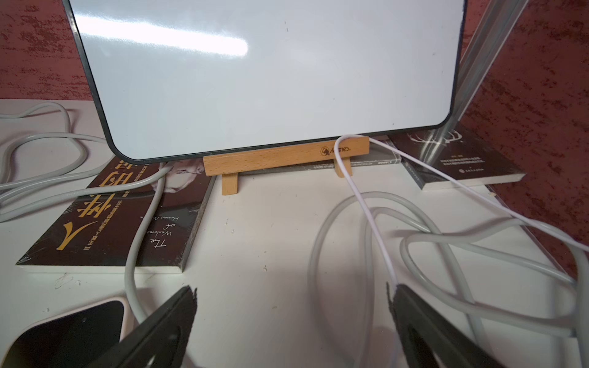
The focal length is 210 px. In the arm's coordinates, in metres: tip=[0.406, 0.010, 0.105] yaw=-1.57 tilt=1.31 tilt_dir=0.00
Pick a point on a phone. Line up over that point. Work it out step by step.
Phone: pixel (66, 340)
Spot straight below the gripper: (292, 349)
Gap right in the image ≈ -0.166 m
Gap up in the image ≈ 0.002 m
Image right, in the arm's axes = (cos(yaw), sin(yaw)) = (cos(-1.57), sin(-1.57)) = (0.001, -1.000)
Image up, in the arm's axes = (-sin(yaw), cos(yaw)) = (1.000, 0.001)
Move = gap right × image right + gap up × image up = -0.166 × (0.001, -1.000) + 0.002 × (1.000, 0.001) = (0.002, 0.166) m
Goal = tip + move = (0.406, 0.010) + (0.002, 0.166) = (0.408, 0.176) m
Distance to move = √(0.002² + 0.166²) = 0.166 m
Lined up before moving (within 0.02 m)? 0.166 ≥ 0.02, so no
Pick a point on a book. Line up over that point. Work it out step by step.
Book: pixel (84, 243)
Spot straight below the gripper: (292, 349)
Gap right in the image ≈ -0.200 m
Gap up in the image ≈ 0.072 m
Image right, in the arm's axes = (cos(yaw), sin(yaw)) = (cos(-1.57), sin(-1.57)) = (0.001, -1.000)
Image up, in the arm's axes = (-sin(yaw), cos(yaw)) = (1.000, 0.001)
Move = gap right × image right + gap up × image up = -0.200 × (0.001, -1.000) + 0.072 × (1.000, 0.001) = (0.072, 0.200) m
Goal = tip + move = (0.406, 0.010) + (0.072, 0.200) = (0.478, 0.210) m
Distance to move = √(0.072² + 0.200²) = 0.213 m
Lined up before moving (within 0.02 m)? 0.213 ≥ 0.02, so no
